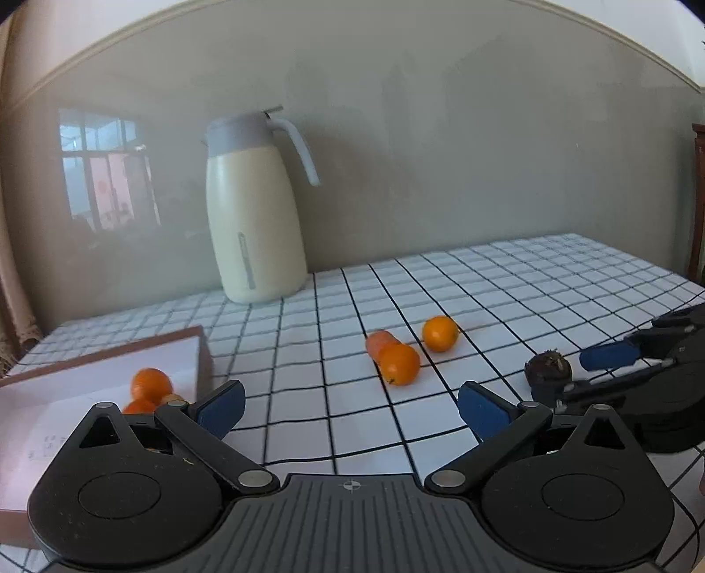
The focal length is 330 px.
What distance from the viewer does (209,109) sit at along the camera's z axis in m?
0.447

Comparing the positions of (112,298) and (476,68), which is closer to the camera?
(476,68)

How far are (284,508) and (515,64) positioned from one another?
747 mm

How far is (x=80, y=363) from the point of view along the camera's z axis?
0.262 m

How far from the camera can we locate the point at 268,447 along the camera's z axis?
0.212m

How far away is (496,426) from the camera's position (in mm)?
99

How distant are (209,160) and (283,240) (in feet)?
0.530

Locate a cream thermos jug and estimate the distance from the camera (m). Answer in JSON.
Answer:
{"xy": [255, 211], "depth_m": 0.413}

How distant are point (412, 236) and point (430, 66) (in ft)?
1.063

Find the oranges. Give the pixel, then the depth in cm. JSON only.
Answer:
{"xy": [398, 364], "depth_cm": 25.1}

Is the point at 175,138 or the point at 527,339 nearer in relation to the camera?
the point at 527,339

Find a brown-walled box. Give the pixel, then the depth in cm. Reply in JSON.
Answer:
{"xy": [199, 347], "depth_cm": 26.5}

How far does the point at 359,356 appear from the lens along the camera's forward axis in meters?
0.308

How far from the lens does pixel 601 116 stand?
1.712 ft

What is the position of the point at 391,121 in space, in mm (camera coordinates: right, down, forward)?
(67, -312, 498)

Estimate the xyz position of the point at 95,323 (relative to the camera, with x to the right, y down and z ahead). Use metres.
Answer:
(-0.480, 0.035, 0.479)

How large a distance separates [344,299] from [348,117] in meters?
0.310

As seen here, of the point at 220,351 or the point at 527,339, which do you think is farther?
the point at 220,351

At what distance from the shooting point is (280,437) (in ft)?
0.728

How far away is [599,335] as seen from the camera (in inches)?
10.52
